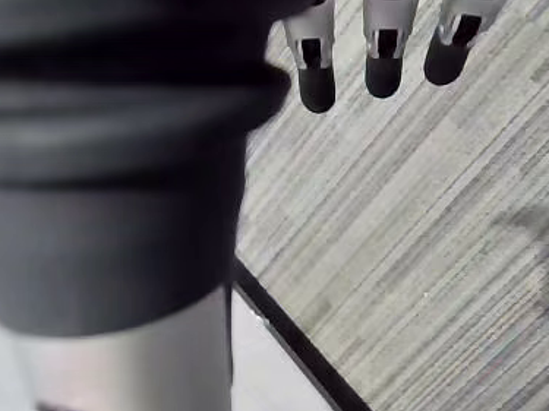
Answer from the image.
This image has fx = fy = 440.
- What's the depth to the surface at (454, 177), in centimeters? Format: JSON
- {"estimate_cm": 58.5}
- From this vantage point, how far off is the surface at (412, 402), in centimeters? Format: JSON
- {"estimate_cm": 61.4}
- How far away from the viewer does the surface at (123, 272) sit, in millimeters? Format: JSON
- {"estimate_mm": 58}
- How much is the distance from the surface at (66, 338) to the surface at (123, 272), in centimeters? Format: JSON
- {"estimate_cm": 1.3}
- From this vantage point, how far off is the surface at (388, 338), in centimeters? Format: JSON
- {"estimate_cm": 63.2}
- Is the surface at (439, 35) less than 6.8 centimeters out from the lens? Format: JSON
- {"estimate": false}
